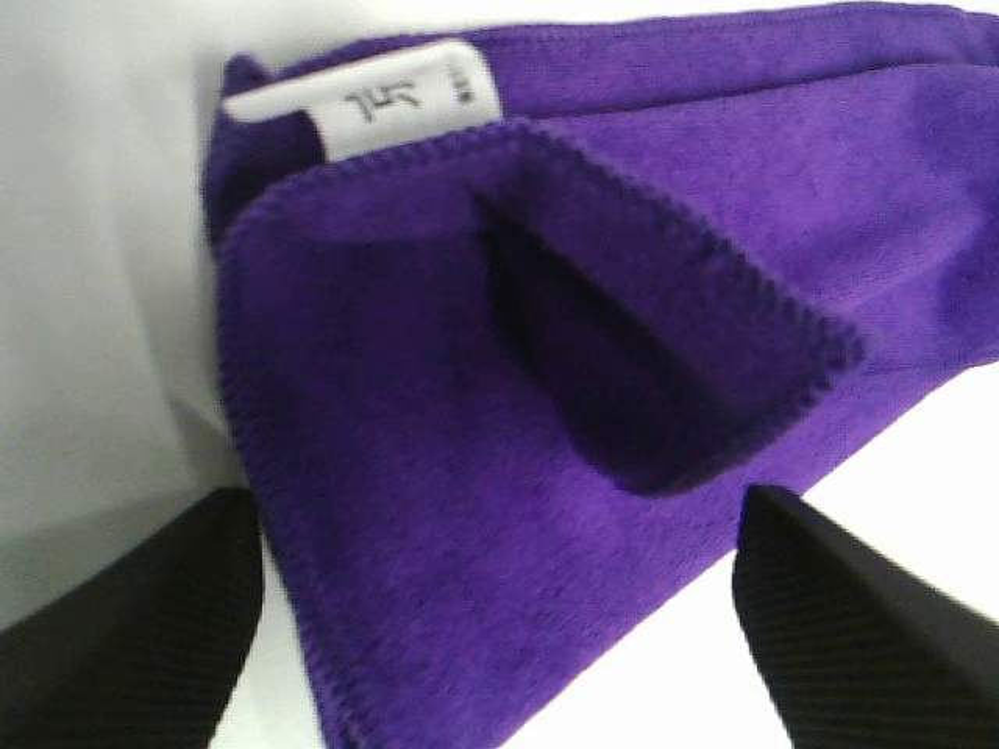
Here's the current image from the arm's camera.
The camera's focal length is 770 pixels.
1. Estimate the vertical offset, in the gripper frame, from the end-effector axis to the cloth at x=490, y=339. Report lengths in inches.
Up: 0.8 inches
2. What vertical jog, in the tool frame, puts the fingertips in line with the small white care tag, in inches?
Up: 2.6 inches
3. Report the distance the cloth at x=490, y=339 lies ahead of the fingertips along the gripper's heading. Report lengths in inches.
1.3 inches
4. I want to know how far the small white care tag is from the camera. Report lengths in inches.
4.0 inches
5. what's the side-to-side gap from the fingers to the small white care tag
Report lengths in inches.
Left: 0.3 inches
